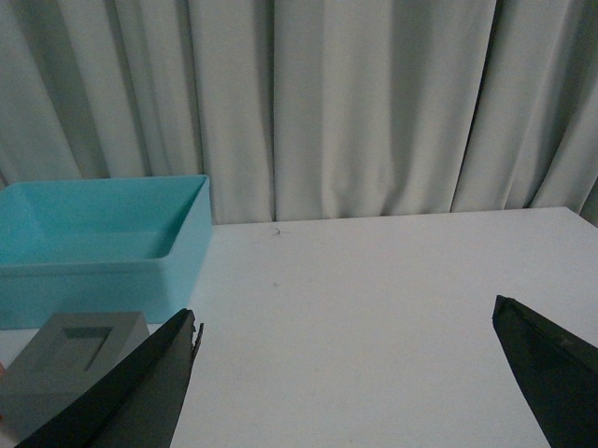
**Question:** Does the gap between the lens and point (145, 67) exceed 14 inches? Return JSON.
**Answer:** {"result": true}

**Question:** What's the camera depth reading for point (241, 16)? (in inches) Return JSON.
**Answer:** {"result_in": 19.3}

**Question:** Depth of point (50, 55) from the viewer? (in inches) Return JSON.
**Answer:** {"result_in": 20.4}

